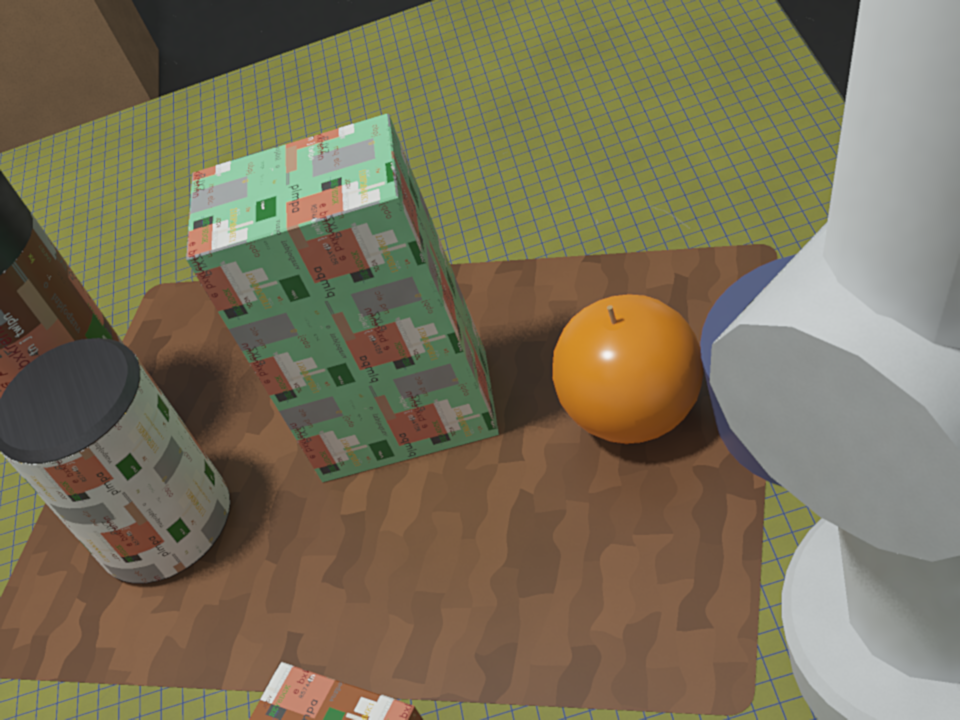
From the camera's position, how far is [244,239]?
0.539 meters

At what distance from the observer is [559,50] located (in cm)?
85.3

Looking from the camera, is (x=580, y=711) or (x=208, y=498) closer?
(x=580, y=711)

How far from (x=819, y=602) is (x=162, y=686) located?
1.000 feet

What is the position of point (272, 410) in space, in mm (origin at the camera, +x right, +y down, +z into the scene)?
(-114, 28, 702)

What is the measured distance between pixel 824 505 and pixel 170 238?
55.1 cm

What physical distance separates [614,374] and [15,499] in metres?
0.354

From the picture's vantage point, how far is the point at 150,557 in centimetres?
62.4

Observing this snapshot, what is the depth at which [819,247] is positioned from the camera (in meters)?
0.363

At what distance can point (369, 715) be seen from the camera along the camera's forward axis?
52.8cm

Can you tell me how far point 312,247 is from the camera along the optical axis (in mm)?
544

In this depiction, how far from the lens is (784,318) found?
0.342 m

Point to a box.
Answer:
[342, 298]

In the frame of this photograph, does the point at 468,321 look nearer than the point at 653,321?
No

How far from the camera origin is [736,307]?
594 mm

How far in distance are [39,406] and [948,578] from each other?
0.396m

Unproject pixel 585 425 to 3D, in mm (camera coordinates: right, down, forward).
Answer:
(49, 31, 597)

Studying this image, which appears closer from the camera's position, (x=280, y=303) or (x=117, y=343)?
(x=280, y=303)
